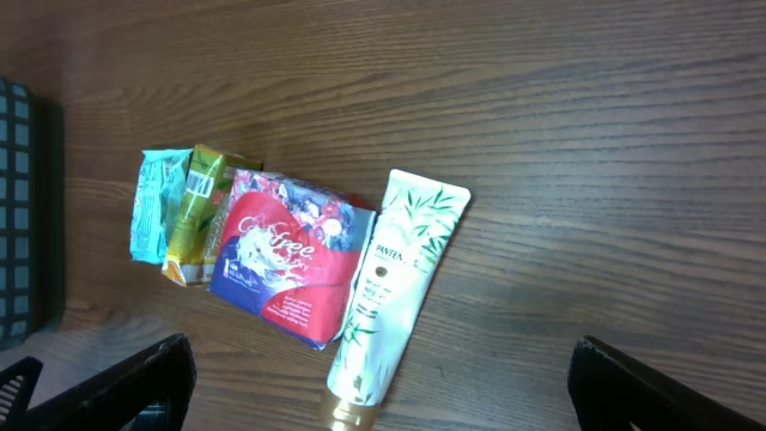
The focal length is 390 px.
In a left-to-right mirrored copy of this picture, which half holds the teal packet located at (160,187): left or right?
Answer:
Right.
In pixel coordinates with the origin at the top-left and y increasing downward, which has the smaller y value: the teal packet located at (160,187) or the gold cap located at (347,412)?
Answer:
The teal packet.
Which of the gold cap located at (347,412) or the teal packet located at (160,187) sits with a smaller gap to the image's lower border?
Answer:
The gold cap.
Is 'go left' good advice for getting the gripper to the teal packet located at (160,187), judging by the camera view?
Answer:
Yes.
